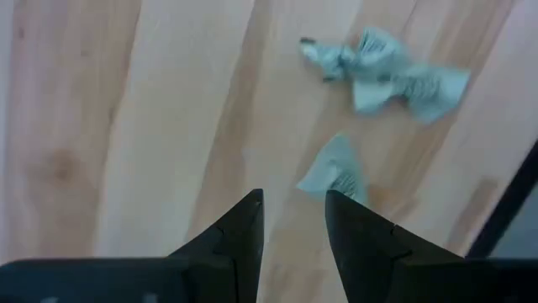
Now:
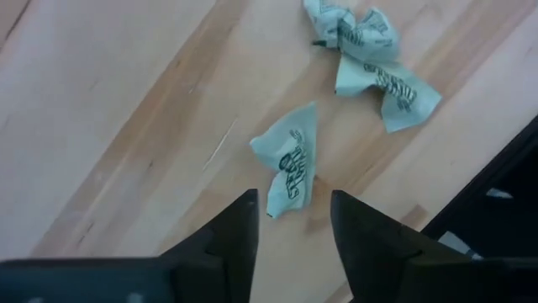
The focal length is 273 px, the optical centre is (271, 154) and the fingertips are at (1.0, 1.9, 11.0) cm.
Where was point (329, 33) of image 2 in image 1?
[334, 70]
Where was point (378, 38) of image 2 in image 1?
[381, 56]
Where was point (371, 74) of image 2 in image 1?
[386, 86]
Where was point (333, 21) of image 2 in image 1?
[333, 60]
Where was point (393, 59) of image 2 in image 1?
[404, 62]
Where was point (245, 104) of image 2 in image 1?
[282, 153]
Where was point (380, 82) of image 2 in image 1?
[398, 89]
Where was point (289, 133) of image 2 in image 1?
[329, 164]
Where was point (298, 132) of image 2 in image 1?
[336, 160]
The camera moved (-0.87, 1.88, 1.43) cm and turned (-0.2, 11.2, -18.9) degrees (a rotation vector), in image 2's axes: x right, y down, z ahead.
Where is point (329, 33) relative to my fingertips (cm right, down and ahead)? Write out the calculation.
Same point in image 1: (334, 70)
Lens distortion: small
With the camera's turn undone = (334, 70) rotated by (0.2, -11.2, 18.9) degrees = (303, 87)
Shift in y = 87 - 33 = 54 px
Pixels from centre = 87 - 154 = -67 px
Depth = (focal length * move down - pixels from centre * move ahead) / shift = (273 * 1.88 - (-67) * 1.43) / 54 = (513.24 - (-95.81)) / 54 = 609.05 / 54 = 11.3 cm
Right of the camera = (x - centre x) * depth / focal length = (329 - 271) * 11.3 / 273 = 2.4 cm
Down from the camera = (y - centre y) * depth / focal length = (33 - 154) * 11.3 / 273 = -5.0 cm
Offset = (right, down, depth) - fingertips = (2.4, -5.0, 11.3) - (1.0, 1.9, 11.0) = (1.4, -6.9, 0.3) cm
Between the fingers? no
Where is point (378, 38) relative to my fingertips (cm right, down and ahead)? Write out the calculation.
Same point in image 1: (381, 56)
Lens distortion: small
With the camera's turn undone = (381, 56) rotated by (0.2, -11.2, 18.9) degrees = (347, 91)
Shift in y = 91 - 38 = 53 px
Pixels from centre = 91 - 154 = -63 px
Depth = (focal length * move down - pixels from centre * move ahead) / shift = (273 * 1.88 - (-63) * 1.43) / 53 = (513.24 - (-90.09)) / 53 = 603.33 / 53 = 11.4 cm
Right of the camera = (x - centre x) * depth / focal length = (378 - 271) * 11.4 / 273 = 4.5 cm
Down from the camera = (y - centre y) * depth / focal length = (38 - 154) * 11.4 / 273 = -4.8 cm
Offset = (right, down, depth) - fingertips = (4.5, -4.8, 11.4) - (1.0, 1.9, 11.0) = (3.5, -6.7, 0.4) cm
Between the fingers? no
